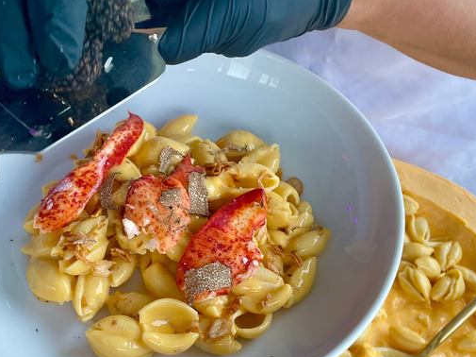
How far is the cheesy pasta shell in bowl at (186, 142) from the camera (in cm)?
38.6
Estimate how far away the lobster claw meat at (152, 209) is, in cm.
32.4
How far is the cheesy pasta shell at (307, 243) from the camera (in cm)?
35.7
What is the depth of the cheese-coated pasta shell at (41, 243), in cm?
33.2
